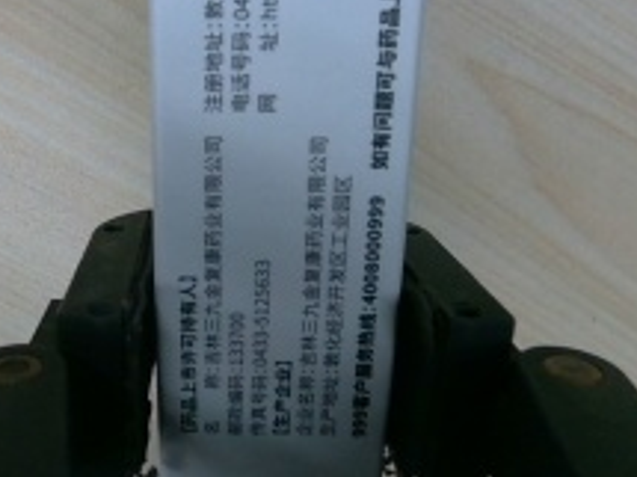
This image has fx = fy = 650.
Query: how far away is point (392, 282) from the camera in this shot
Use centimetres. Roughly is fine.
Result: roughly 8 cm
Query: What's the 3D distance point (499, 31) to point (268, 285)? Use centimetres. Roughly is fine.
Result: roughly 11 cm
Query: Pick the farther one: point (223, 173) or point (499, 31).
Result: point (499, 31)
